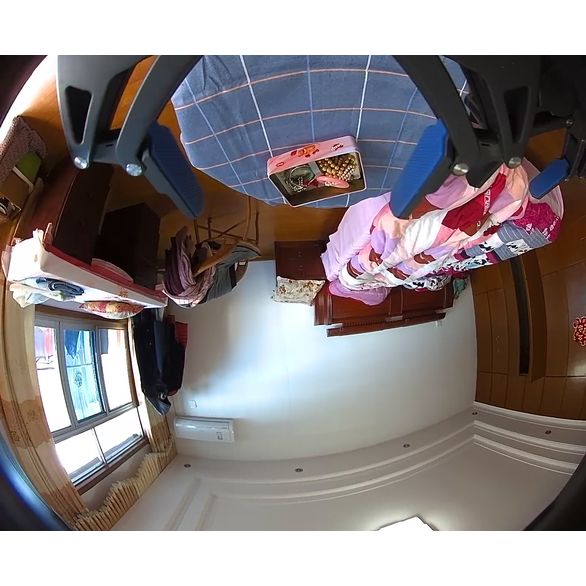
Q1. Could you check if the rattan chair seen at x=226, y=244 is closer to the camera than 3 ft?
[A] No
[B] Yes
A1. [A]

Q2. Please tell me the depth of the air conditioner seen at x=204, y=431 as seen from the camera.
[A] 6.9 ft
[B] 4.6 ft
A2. [A]

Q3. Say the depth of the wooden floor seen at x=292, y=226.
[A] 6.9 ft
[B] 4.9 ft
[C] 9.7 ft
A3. [A]

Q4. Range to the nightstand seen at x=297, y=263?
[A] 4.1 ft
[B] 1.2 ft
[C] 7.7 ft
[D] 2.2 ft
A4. [C]

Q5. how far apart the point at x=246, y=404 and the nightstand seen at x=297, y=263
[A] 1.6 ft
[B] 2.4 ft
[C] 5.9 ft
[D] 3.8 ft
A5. [C]

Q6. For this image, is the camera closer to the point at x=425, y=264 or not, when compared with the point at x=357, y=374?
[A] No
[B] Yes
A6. [B]

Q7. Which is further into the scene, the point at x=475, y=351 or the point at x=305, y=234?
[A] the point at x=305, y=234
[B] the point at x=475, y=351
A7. [B]

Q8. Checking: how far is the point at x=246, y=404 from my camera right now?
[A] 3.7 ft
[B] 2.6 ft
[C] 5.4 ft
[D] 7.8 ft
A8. [D]

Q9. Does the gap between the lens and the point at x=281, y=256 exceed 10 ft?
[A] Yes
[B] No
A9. [B]

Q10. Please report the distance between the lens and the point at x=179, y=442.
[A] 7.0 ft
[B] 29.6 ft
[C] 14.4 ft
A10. [A]

